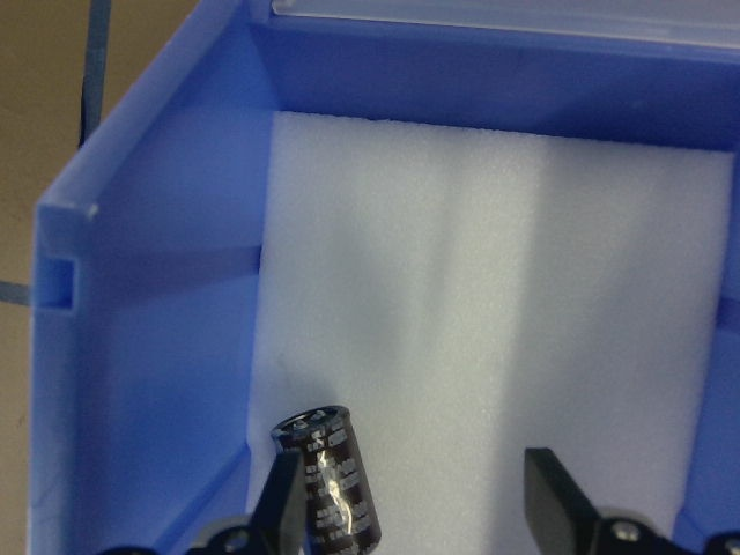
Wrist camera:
1. How far should the hand move laterally to line up with the capacitor?
Left by 2.4 centimetres.
2. How much further along its pointing direction must the tool tip go to reach the level of the capacitor?
4.1 centimetres.
3. Do the fingers need to come up or go down in the wrist cam's view to aim at the capacitor?
Down.
